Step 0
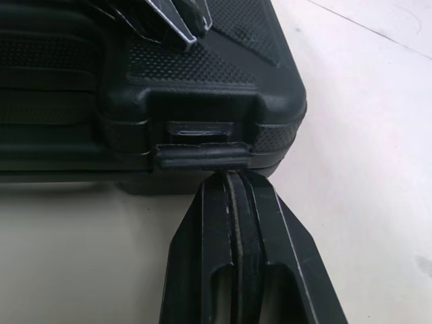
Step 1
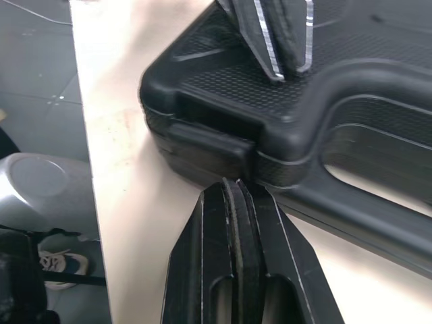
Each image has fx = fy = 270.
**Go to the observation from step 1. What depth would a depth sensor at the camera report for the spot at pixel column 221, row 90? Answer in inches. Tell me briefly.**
3.2 inches, roughly.

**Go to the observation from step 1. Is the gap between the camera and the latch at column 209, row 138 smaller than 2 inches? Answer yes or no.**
no

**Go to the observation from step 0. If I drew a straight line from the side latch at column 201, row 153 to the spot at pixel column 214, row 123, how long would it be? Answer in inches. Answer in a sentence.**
It comes to 0.4 inches.

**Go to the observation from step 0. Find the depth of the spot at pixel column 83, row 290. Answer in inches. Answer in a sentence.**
Its depth is about 3.5 inches.

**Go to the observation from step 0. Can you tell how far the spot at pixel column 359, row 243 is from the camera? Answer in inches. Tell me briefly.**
Estimated at 4.7 inches.

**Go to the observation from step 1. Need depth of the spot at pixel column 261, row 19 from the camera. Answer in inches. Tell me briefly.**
About 3.0 inches.

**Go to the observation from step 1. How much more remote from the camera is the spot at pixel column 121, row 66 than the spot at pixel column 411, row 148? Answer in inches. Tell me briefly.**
Approximately 3.9 inches.

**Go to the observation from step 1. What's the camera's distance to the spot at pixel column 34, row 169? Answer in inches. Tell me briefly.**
11.3 inches from the camera.

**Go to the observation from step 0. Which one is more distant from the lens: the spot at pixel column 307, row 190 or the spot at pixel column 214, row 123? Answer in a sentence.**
The more distant is the spot at pixel column 307, row 190.

